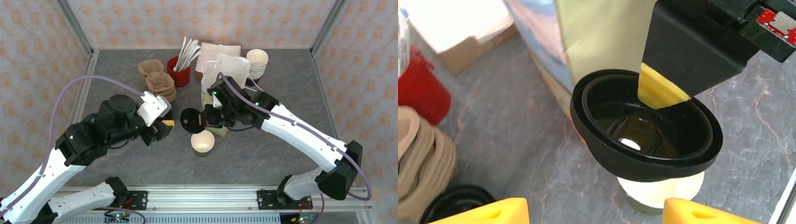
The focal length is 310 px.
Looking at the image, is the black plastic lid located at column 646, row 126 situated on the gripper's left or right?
right
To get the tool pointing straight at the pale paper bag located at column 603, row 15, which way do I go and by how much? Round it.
right by 1cm, then up by 2cm
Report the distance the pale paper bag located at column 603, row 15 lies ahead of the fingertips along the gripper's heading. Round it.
20cm
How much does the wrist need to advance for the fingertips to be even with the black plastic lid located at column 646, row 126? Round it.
11cm
